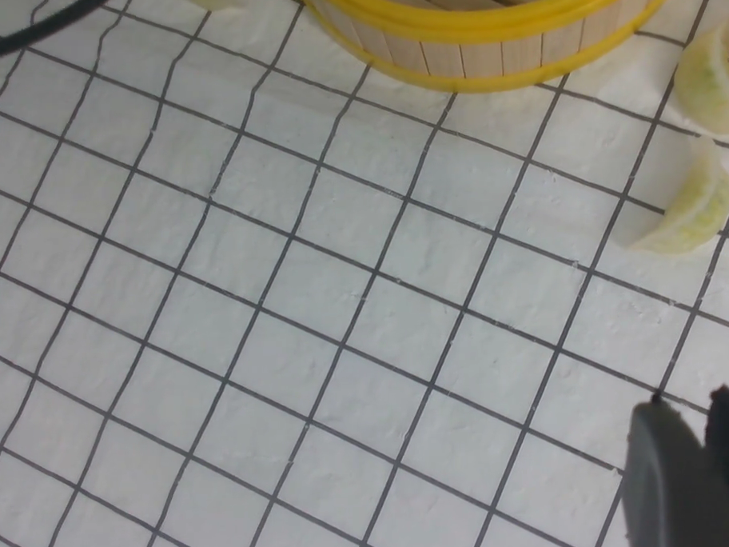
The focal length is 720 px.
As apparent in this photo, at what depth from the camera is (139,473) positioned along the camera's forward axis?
0.37 meters

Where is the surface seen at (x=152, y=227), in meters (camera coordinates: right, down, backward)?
(-0.111, -0.024, -0.390)

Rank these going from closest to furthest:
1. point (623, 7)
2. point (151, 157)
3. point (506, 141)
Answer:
point (623, 7), point (506, 141), point (151, 157)

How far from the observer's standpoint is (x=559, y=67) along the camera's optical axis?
1.142ft

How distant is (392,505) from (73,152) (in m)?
0.26

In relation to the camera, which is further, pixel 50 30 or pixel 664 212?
pixel 50 30

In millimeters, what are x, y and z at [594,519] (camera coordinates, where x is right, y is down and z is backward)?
(102, 109, -316)

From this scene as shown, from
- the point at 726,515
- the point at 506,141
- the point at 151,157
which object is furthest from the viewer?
the point at 151,157

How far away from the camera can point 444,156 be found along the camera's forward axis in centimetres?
36.0

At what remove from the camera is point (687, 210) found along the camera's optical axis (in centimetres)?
30.9

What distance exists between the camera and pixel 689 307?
0.32 meters

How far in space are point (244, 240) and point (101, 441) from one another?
0.409 feet

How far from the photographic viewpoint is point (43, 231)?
405mm

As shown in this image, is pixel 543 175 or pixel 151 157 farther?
pixel 151 157

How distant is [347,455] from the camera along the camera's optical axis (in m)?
0.35

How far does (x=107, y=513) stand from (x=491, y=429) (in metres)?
0.20

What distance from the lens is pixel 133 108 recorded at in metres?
0.41

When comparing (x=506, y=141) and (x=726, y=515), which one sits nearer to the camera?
(x=726, y=515)

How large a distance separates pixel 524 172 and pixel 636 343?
97mm

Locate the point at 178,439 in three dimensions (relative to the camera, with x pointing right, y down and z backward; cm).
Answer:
(-9.2, 8.3, -36.7)

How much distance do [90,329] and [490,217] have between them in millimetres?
215

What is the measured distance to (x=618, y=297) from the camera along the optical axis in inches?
12.99

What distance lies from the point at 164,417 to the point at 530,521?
186mm
